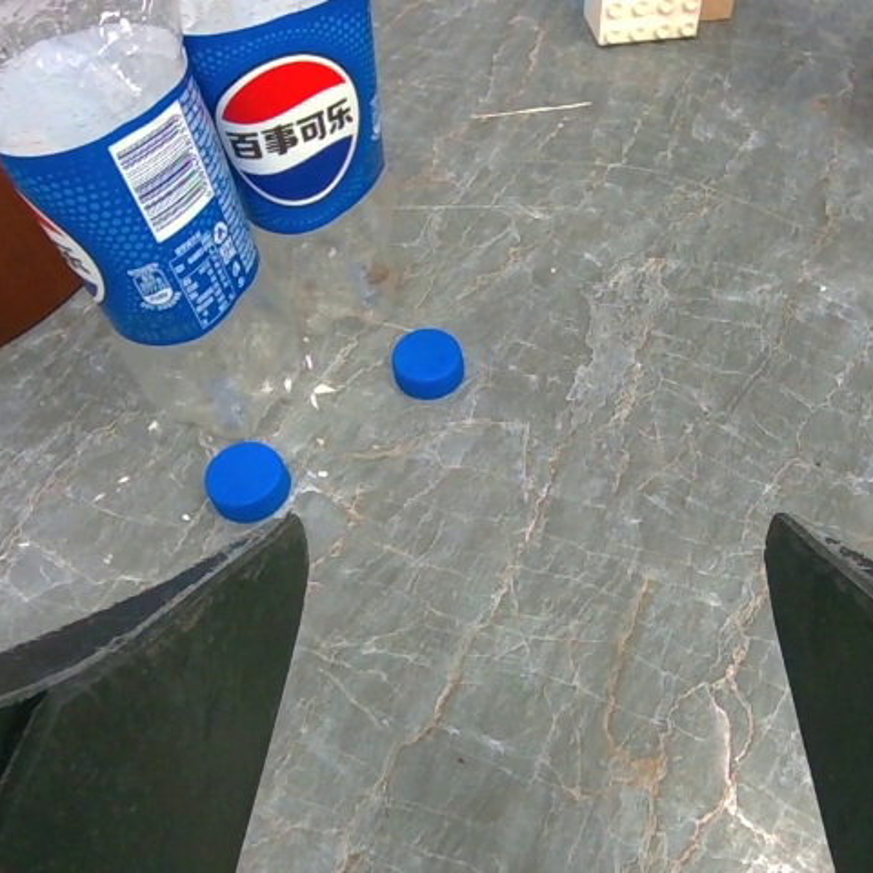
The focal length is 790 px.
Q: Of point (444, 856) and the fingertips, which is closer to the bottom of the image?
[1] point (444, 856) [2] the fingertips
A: [1] point (444, 856)
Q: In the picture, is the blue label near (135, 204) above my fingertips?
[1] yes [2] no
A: [1] yes
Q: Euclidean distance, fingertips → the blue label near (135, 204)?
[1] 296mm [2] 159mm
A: [2] 159mm
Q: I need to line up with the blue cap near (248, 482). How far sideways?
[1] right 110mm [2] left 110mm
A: [2] left 110mm
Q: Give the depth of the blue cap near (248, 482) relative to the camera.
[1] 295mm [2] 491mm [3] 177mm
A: [1] 295mm
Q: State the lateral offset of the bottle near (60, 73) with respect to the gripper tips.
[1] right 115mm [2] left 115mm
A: [2] left 115mm
